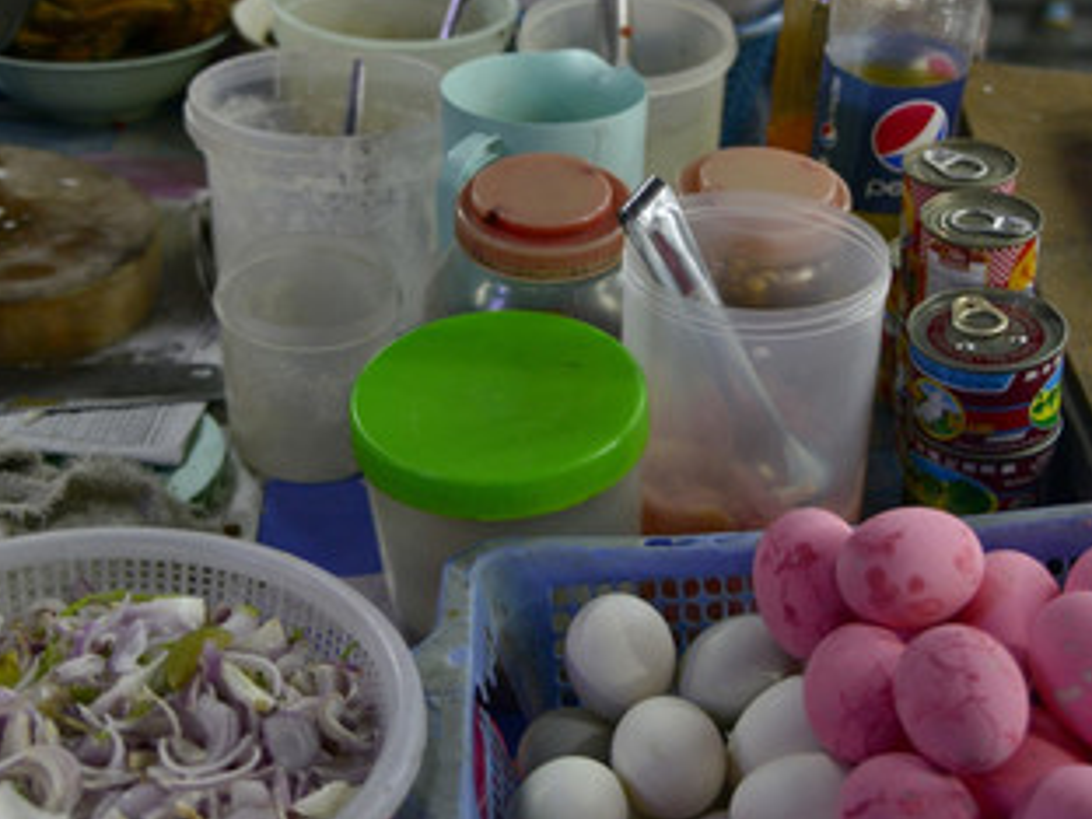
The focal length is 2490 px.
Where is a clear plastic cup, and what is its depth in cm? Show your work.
Position in the image: (761, 365)
Opposite edges: (722, 530), (796, 197)
Span in pixels = sqrt((796 - 722)^2 + (530 - 197)^2) = 341 px
Physical span: about 16.3 cm
Depth = focal length * physical span / span in pixels = 2490 * 16.3 / 341 = 119.0 cm
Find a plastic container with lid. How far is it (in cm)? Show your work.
Position in the image: (495, 442)
Opposite edges: (372, 516), (631, 355)
Span in pixels = sqrt((631 - 372)^2 + (516 - 355)^2) = 305 px
Physical span: about 14.2 cm
Depth = focal length * physical span / span in pixels = 2490 * 14.2 / 305 = 115.9 cm
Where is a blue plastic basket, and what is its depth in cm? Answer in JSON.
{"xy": [736, 78], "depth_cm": 158.0}
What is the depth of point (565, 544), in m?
1.128
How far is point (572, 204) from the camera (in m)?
1.231
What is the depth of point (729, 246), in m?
1.239
